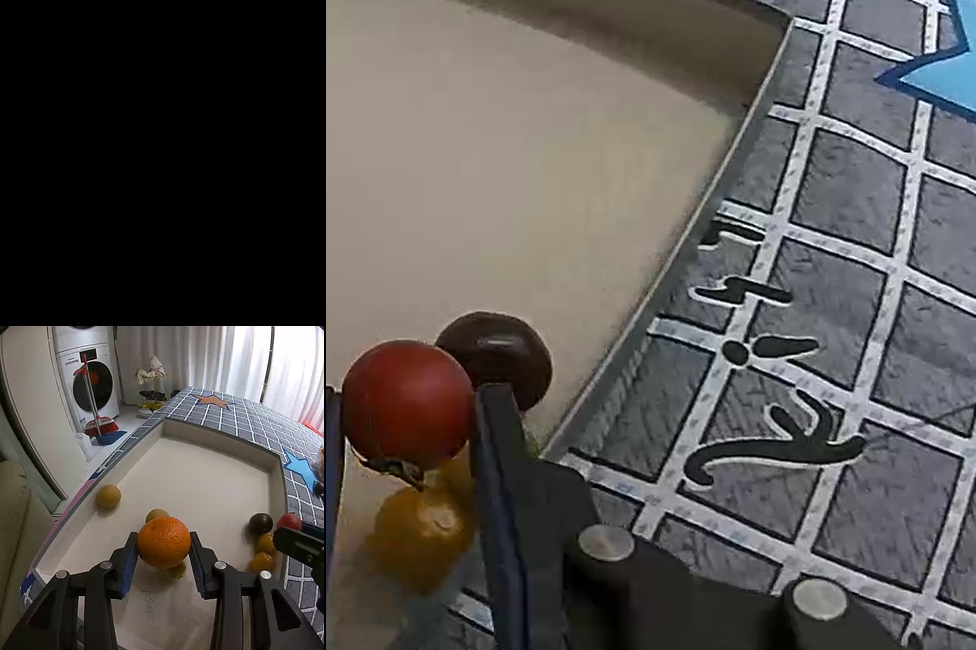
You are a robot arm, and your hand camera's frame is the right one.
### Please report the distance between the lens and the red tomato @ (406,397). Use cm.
~10.5 cm

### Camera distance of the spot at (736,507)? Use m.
~0.173 m

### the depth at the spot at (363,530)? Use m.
~0.161 m

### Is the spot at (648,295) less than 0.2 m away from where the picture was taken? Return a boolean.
true

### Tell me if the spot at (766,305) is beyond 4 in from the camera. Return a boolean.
true

